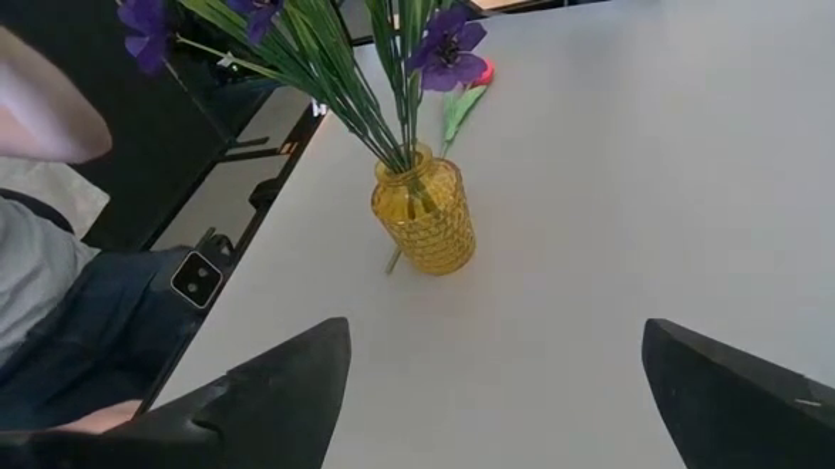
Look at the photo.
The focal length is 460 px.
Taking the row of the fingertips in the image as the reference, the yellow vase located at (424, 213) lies above it.
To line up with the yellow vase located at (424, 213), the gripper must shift left.
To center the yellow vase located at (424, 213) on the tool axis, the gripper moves 3.5cm left and 3.2cm down.
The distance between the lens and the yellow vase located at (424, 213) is 33.7cm.
